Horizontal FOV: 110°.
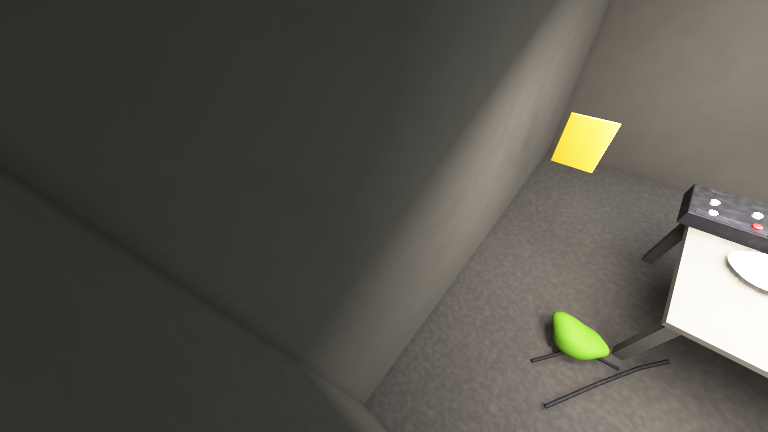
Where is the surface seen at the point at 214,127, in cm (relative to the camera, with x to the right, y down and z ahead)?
(-30.7, -16.0, 49.2)

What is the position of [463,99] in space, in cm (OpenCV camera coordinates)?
(35.1, -51.4, 119.6)

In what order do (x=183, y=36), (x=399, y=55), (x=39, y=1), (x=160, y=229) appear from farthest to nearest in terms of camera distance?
1. (x=399, y=55)
2. (x=160, y=229)
3. (x=183, y=36)
4. (x=39, y=1)

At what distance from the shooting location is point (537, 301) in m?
2.626

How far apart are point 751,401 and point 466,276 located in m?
2.148

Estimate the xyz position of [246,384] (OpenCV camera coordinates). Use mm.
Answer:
(-219, 268, 431)

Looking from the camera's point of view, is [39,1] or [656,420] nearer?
[39,1]

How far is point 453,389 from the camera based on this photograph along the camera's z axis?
88.54 inches

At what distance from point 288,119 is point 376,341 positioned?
5.149 ft

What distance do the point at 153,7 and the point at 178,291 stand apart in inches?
18.58

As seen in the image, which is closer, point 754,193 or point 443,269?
point 443,269

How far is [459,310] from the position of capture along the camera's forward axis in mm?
2659

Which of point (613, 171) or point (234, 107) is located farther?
point (613, 171)

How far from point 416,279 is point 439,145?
0.974m

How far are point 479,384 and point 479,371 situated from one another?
9.7 cm

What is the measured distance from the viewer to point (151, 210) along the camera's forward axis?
474 millimetres

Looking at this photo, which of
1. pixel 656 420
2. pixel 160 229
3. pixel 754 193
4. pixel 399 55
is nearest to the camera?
pixel 160 229

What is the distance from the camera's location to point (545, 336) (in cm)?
242.2

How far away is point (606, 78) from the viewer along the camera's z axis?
306.3cm

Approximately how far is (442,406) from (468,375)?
0.327m

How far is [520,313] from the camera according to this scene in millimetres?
2574

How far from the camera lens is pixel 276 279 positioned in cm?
79.1

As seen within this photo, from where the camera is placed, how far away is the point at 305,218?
77.2 cm
